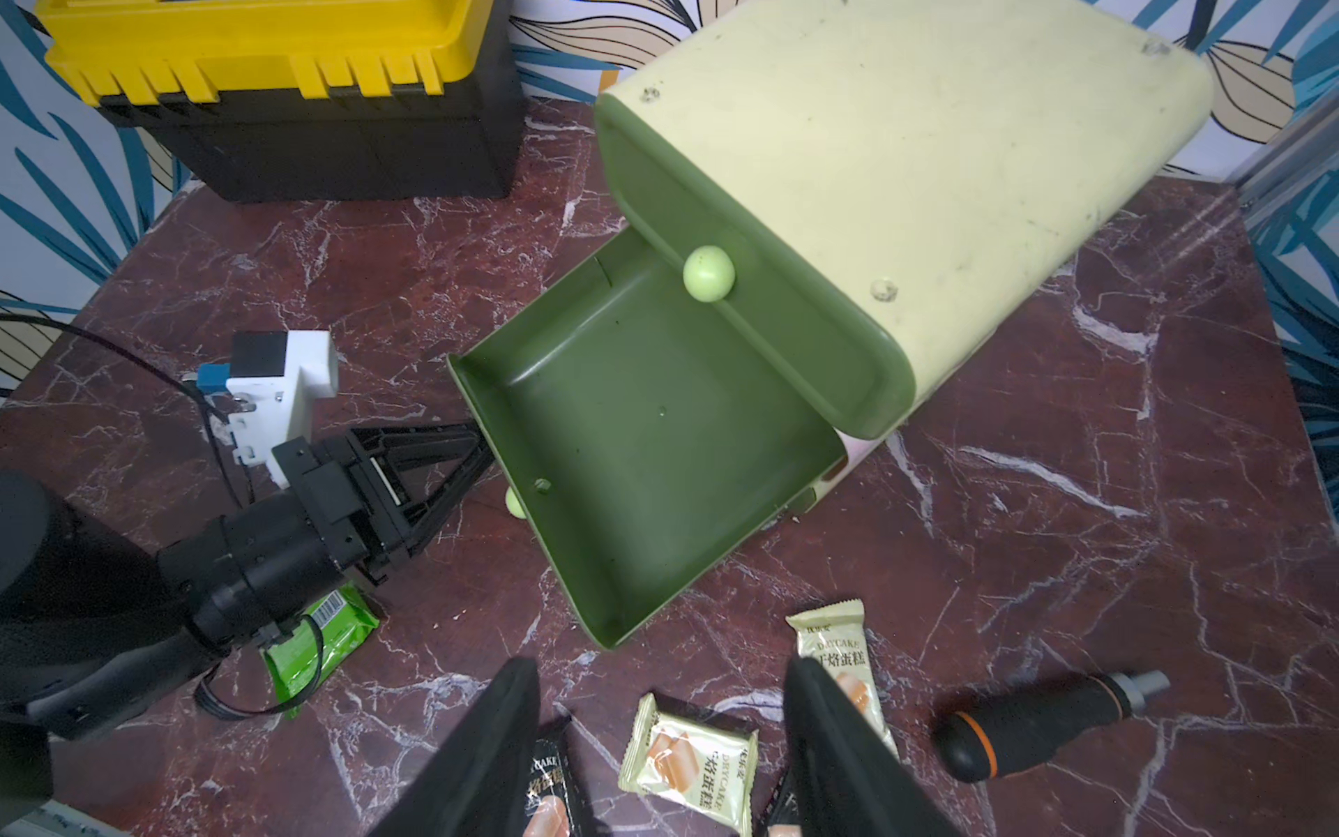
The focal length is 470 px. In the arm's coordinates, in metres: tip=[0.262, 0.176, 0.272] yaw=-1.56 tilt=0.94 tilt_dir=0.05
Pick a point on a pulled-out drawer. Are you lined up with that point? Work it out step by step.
Pulled-out drawer: at (637, 435)
Spot straight below the gripper: (680, 675)
Gap right in the image ≈ -0.028 m
Gap up in the image ≈ 0.139 m
Image right, in the arm's axes = (cos(yaw), sin(yaw)) = (cos(-1.56), sin(-1.56)) = (0.011, -1.000)
Image up, in the arm's axes = (-sin(yaw), cos(yaw)) = (1.000, 0.011)
Move = gap right × image right + gap up × image up = -0.028 × (0.011, -1.000) + 0.139 × (1.000, 0.011) = (0.139, 0.030) m
Goal = tip + move = (0.262, 0.176) + (0.139, 0.030) = (0.401, 0.206) m
Distance to move = √(0.139² + 0.030²) = 0.142 m
Lined up (within 0.02 m)? 0.142 ≥ 0.02, so no
